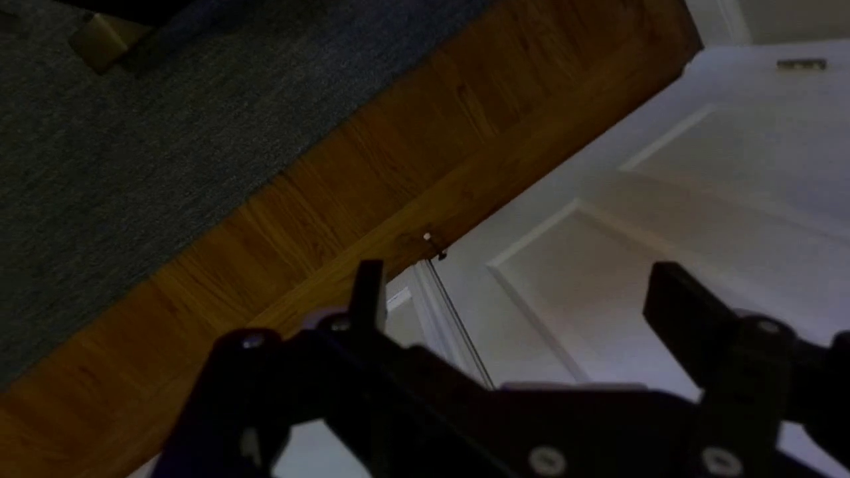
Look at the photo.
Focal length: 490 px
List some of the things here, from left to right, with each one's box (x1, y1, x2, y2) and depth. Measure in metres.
white cabinet door: [436, 41, 850, 398], 0.819 m
small metal latch: [776, 58, 827, 70], 0.978 m

